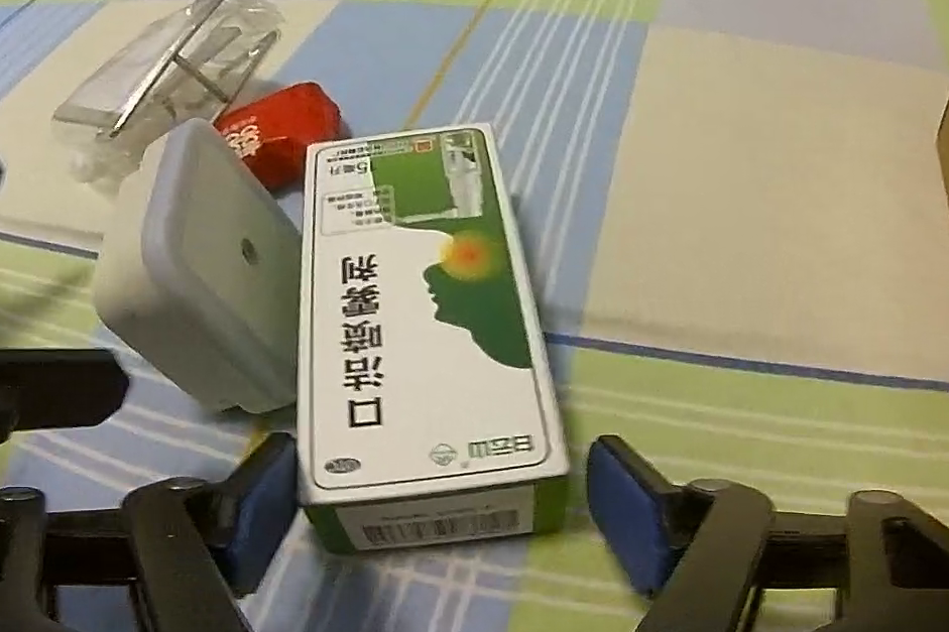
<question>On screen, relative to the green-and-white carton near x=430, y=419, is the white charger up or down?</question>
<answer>up</answer>
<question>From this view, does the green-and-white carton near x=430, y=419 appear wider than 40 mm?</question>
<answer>yes</answer>
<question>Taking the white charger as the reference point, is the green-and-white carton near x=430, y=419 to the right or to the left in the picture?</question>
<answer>right</answer>
